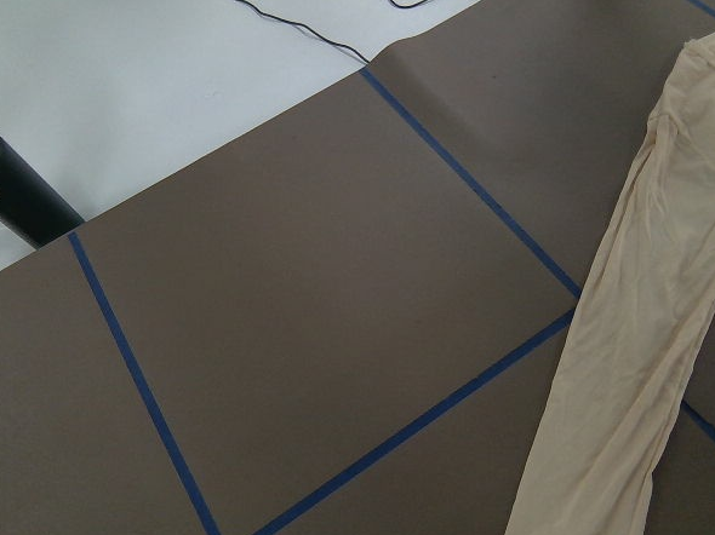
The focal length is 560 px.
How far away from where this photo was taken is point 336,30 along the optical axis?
905 millimetres

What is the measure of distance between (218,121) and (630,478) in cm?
69.3

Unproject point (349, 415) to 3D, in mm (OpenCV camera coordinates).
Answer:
(-7, 137, 517)

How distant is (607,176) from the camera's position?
23.84 inches

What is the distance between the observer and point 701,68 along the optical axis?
0.653 m

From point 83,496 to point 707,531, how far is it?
532 millimetres

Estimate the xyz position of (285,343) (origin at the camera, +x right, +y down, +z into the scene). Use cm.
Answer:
(-7.1, 7.5, 55.7)

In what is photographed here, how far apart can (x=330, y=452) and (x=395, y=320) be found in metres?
0.139

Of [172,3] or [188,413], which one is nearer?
[188,413]

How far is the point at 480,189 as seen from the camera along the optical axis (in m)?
0.615

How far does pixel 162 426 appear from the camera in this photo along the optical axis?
1.742ft

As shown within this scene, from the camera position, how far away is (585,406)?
1.625 ft

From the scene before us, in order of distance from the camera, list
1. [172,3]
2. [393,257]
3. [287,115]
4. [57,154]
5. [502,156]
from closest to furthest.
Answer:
1. [393,257]
2. [502,156]
3. [287,115]
4. [57,154]
5. [172,3]

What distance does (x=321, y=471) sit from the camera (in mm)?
497

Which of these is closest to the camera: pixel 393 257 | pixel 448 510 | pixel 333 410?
pixel 448 510

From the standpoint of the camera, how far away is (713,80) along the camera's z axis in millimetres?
645

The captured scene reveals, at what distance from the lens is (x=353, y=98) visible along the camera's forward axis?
2.279 ft

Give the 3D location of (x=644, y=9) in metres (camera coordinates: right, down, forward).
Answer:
(0.363, -0.328, 0.713)

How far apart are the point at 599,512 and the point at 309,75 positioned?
696mm

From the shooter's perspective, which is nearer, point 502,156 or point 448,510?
point 448,510

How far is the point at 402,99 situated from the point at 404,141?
6.3cm

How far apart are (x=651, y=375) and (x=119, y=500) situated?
1.602ft

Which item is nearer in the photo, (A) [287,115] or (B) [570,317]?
(B) [570,317]
